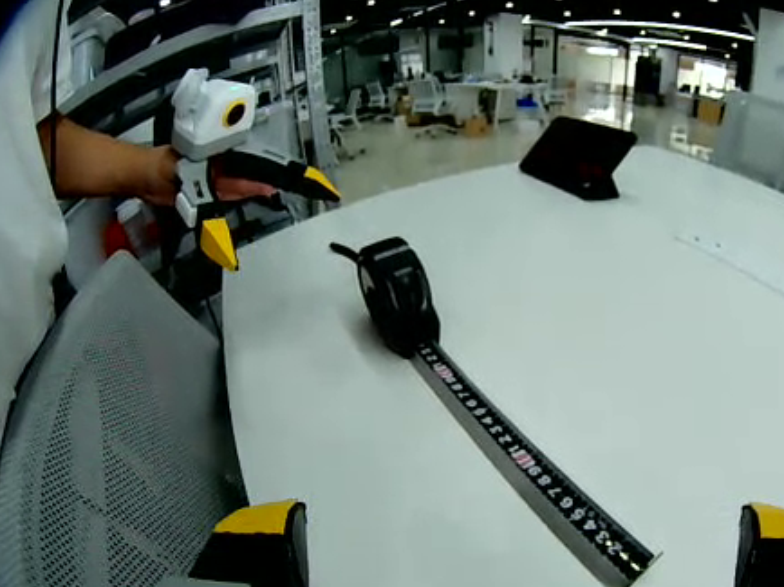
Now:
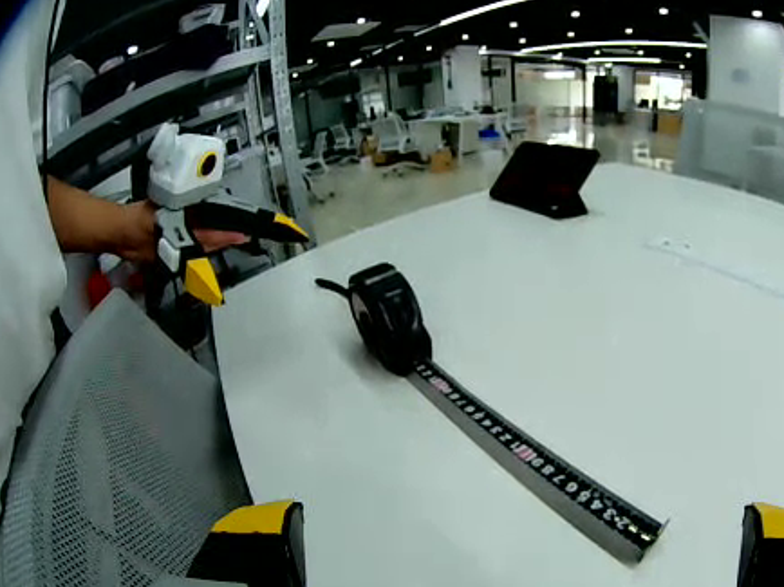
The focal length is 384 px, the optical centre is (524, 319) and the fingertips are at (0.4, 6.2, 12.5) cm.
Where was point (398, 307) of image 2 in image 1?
[406, 288]
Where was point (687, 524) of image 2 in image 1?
[680, 555]
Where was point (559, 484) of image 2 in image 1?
[553, 499]
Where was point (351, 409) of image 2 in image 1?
[353, 387]
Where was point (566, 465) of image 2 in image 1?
[563, 477]
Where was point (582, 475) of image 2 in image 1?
[579, 491]
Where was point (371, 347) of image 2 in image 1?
[376, 324]
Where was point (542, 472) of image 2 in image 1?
[539, 482]
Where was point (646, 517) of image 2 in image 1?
[639, 545]
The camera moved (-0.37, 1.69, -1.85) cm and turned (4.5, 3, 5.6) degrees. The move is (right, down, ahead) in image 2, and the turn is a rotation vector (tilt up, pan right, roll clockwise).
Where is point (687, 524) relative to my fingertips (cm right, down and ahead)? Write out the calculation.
Same point in image 1: (680, 555)
Lens distortion: too large to triangulate
Depth by eye ≈ 19.5 cm
Right of the camera ≈ 10.0 cm
Down from the camera ≈ 12.6 cm
From the fingertips = (right, down, depth) - fingertips = (10.0, 12.6, 19.5) - (0.4, 6.2, 12.5) = (9.6, 6.4, 7.0) cm
Between the fingers? no
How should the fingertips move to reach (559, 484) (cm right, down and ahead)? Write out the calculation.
Same point in image 1: (553, 499)
Lens distortion: small
With the camera's turn undone = (553, 499) rotated by (-4.5, -3, -5.6) degrees = (553, 534)
Shift in y = 534 - 484 = 50 px
Pixels from centre = 534 - 319 = 215 px
Depth = (focal length · move down - pixels from centre · move ahead) / shift = (384 · 1.69 - 215 · (-1.85)) / 50 = (648.96 - (-397.75)) / 50 = 1046.71 / 50 = 20.9 cm
Right of the camera ≈ 2.1 cm
Down from the camera ≈ 9.8 cm
From the fingertips = (right, down, depth) - fingertips = (2.1, 9.8, 20.9) - (0.4, 6.2, 12.5) = (1.7, 3.6, 8.4) cm
Between the fingers? no
